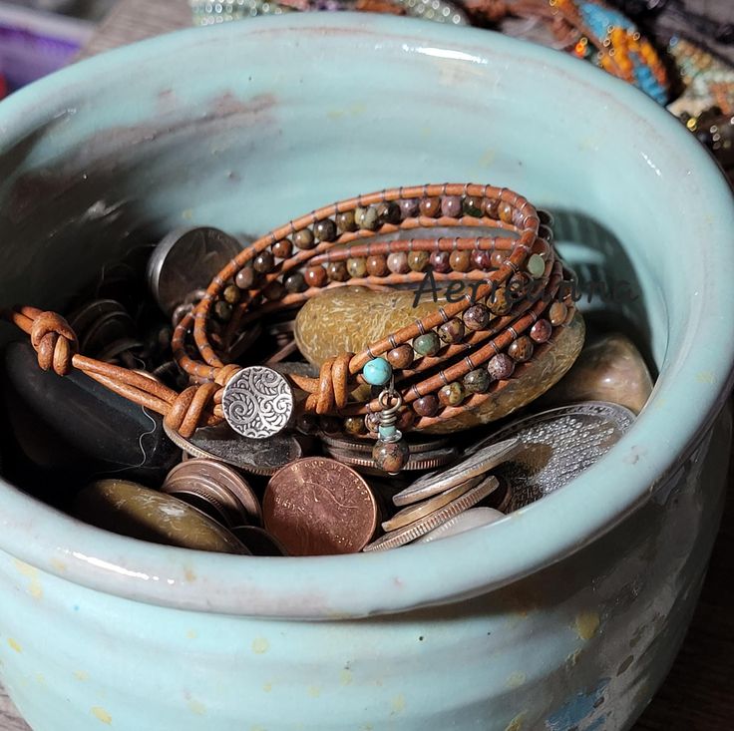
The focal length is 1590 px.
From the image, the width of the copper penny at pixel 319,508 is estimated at 2 cm.
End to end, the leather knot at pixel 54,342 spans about 1 cm.
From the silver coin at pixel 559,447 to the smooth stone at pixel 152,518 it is 7 cm.
